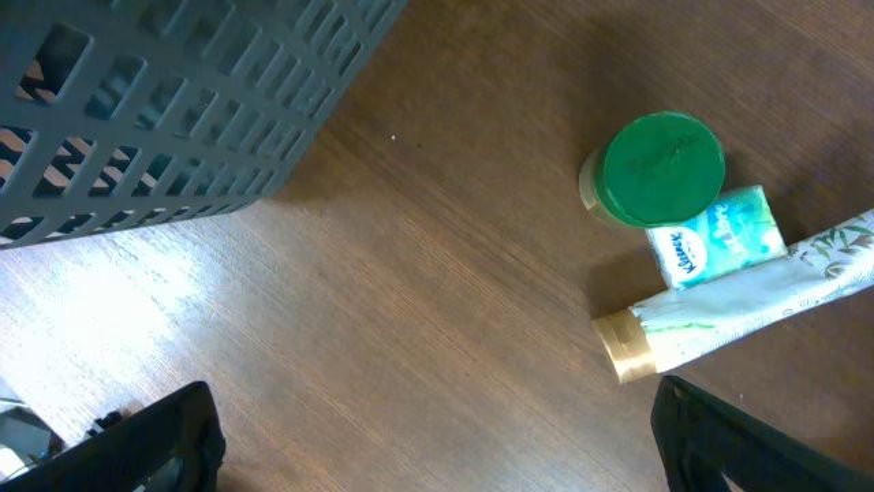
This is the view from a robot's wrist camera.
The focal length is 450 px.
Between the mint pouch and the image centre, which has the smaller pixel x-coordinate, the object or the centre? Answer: the centre
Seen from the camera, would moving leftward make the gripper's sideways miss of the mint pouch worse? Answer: yes
